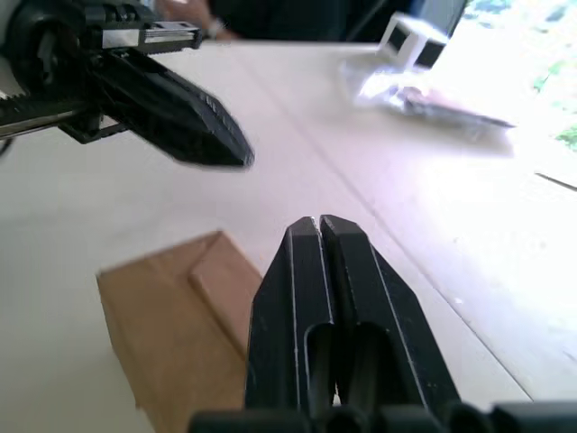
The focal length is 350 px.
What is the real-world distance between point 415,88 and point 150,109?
437 mm

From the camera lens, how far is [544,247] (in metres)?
0.317

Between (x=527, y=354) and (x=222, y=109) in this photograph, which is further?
(x=527, y=354)

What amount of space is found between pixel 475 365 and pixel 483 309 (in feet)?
0.161

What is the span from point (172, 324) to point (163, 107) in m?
0.092

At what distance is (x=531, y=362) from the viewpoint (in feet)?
0.742

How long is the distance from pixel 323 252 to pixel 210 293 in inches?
4.26

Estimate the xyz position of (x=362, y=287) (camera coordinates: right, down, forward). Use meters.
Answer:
(0.014, 0.014, 0.065)

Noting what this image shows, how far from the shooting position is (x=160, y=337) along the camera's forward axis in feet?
0.494

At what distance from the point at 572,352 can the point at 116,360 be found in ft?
0.952

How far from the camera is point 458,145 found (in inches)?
17.45

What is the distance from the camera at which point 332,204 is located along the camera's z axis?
0.327 metres

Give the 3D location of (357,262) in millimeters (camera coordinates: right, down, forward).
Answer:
(14, 10, 70)

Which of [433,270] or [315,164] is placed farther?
[315,164]

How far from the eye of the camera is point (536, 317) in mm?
254

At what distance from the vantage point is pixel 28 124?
12.8cm

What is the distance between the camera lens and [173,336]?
0.499 ft

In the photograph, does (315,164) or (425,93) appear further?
(425,93)

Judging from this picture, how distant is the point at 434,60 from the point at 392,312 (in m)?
0.606

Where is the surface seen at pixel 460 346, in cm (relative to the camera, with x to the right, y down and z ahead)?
(11.5, 8.9, 23.0)

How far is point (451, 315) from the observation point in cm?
24.8

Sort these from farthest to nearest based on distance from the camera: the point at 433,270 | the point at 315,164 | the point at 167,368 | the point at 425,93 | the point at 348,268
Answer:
the point at 425,93 → the point at 315,164 → the point at 433,270 → the point at 167,368 → the point at 348,268

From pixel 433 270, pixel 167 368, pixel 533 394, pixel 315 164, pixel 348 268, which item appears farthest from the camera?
pixel 315 164
